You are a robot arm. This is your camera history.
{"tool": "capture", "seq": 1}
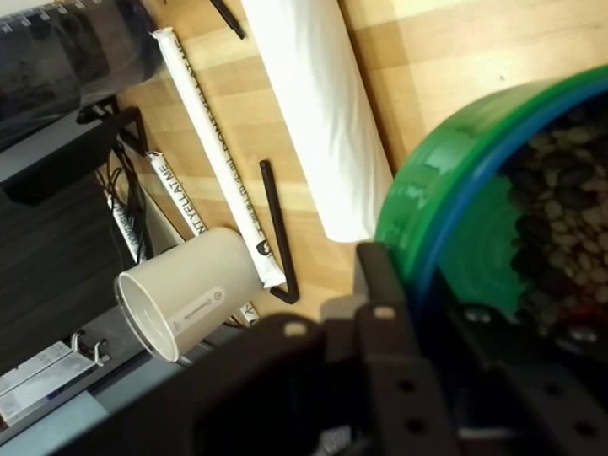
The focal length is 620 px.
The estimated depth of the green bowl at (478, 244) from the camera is 7.6 in.
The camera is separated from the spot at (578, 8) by 10.8 in.
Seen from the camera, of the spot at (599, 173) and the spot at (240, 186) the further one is the spot at (240, 186).
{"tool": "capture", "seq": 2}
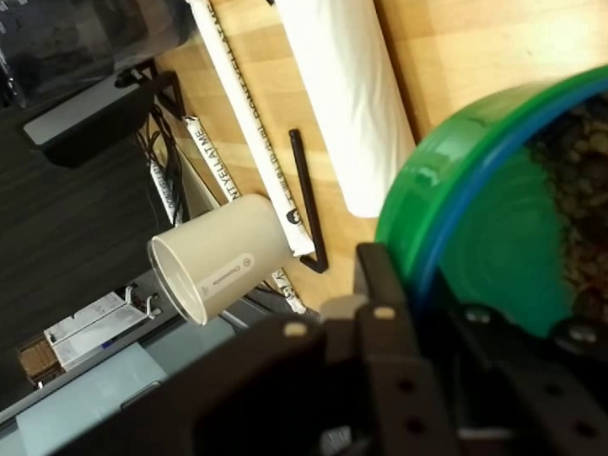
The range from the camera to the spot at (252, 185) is 26.0 in.
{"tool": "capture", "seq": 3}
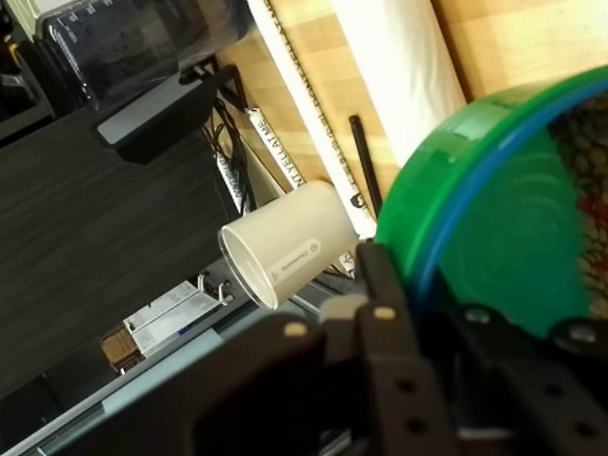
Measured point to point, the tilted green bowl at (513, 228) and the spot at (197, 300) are 141.1 in apart.
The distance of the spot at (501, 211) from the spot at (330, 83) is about 14.7 in.
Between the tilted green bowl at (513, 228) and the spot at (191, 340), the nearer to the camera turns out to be the tilted green bowl at (513, 228).
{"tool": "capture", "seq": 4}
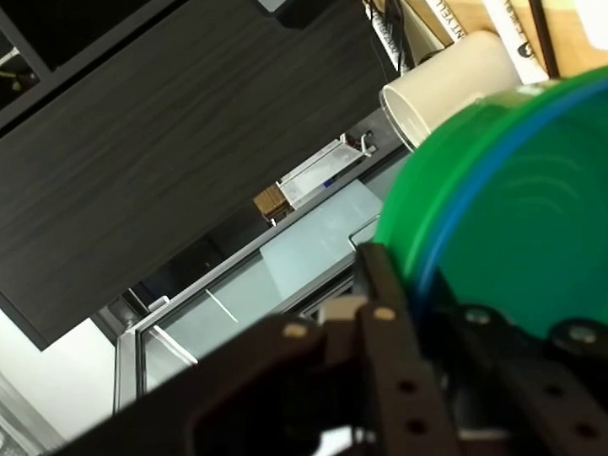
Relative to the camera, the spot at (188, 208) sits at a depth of 42.8 in.
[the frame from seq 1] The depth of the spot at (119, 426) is 3.6 in.
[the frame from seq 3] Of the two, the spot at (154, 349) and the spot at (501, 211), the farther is the spot at (154, 349).
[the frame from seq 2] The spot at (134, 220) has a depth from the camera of 39.1 in.
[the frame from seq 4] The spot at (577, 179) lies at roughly 7.7 in from the camera.
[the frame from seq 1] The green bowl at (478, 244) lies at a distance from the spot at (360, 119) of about 7.8 in.
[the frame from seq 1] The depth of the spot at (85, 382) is 120.1 in.
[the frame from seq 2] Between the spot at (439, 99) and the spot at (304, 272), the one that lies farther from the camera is the spot at (304, 272).
